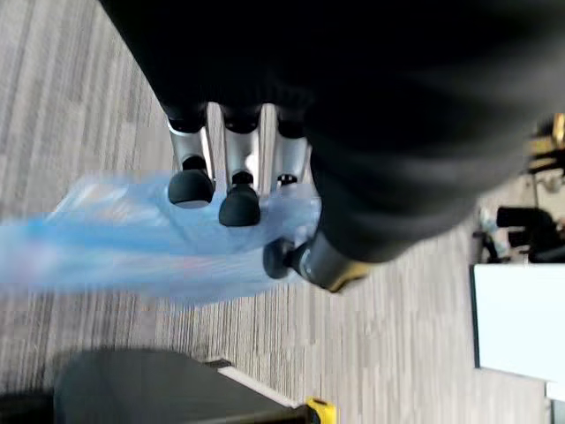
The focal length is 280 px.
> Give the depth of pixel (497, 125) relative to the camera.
5.0 cm
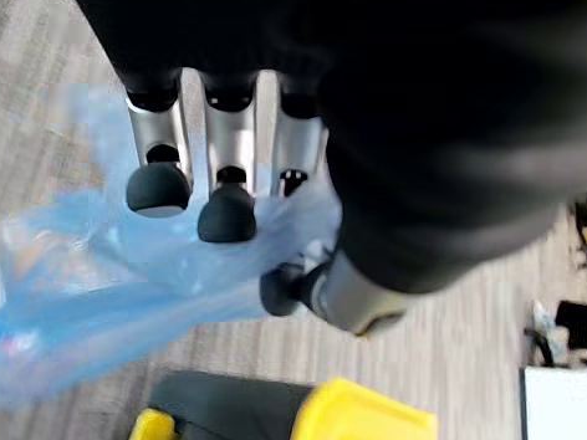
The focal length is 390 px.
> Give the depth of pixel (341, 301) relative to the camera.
10.3 cm
